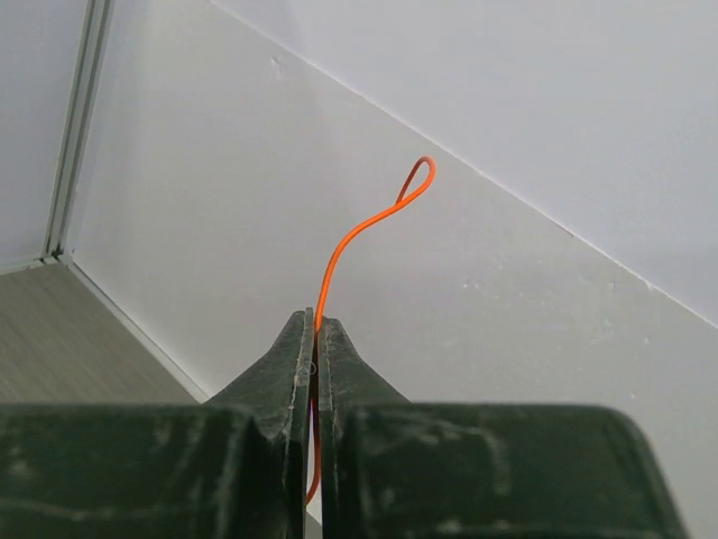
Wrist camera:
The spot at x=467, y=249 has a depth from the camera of 0.61 m.
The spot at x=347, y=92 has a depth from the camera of 0.64 m.
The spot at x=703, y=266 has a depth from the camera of 0.50 m.
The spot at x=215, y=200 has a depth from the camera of 0.78 m.
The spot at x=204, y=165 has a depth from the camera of 0.77 m.
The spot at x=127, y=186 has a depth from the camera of 0.86 m.
